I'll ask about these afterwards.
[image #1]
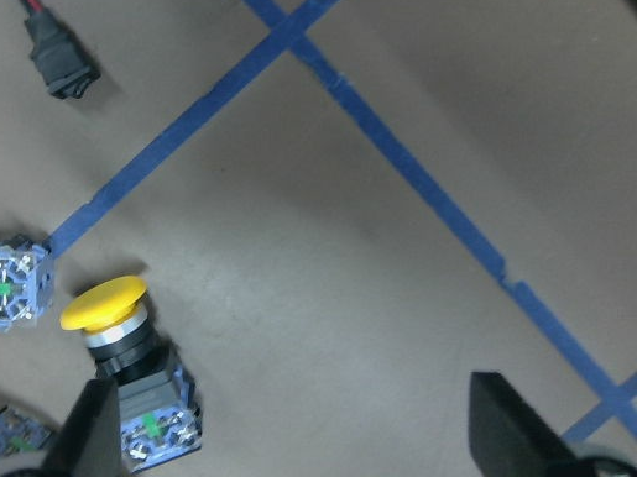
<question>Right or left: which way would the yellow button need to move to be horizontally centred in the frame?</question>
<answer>right</answer>
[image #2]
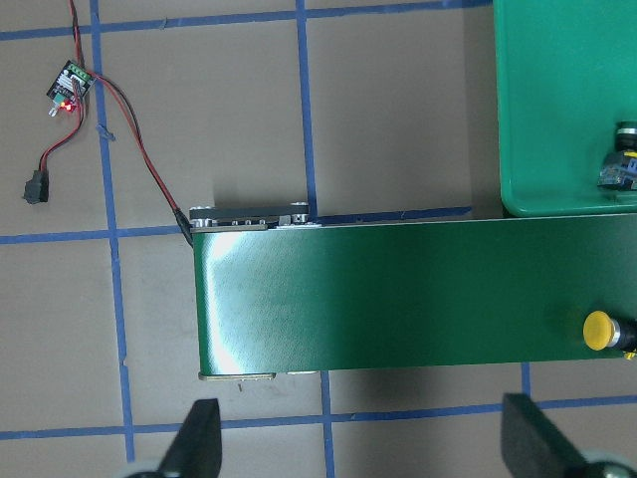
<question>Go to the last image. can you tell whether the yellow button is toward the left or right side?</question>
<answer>right</answer>
